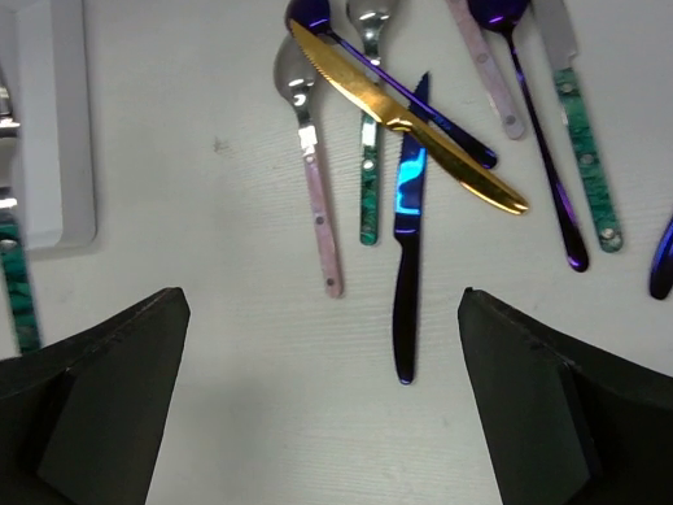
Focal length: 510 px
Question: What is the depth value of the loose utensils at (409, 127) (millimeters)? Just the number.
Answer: 347

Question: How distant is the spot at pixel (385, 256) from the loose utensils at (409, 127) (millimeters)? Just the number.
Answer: 91

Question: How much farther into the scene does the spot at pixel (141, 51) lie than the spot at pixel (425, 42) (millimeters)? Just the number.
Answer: 103

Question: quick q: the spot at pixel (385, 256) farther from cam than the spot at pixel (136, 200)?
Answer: no

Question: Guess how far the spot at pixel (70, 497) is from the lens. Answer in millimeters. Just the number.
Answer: 84

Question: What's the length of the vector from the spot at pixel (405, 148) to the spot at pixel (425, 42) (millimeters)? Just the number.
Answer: 75

